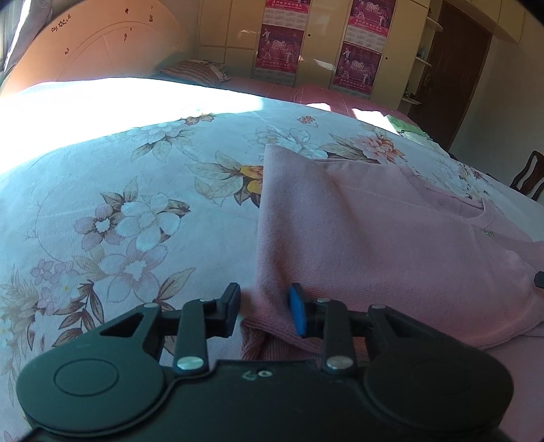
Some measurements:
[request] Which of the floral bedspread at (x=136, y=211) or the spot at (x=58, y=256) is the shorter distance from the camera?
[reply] The spot at (x=58, y=256).
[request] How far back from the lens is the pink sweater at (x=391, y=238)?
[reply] 19.6 cm.
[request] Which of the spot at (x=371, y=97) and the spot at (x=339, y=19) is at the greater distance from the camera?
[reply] The spot at (x=371, y=97).
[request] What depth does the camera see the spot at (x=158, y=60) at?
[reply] 133.0 cm.
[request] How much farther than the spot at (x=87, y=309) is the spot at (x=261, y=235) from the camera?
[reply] 5.4 cm.
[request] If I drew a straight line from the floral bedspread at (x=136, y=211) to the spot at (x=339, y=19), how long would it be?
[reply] 244.3 cm.
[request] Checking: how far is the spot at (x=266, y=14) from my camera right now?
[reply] 163.1 cm.
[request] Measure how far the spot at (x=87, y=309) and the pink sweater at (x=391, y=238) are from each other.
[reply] 23.4 cm.
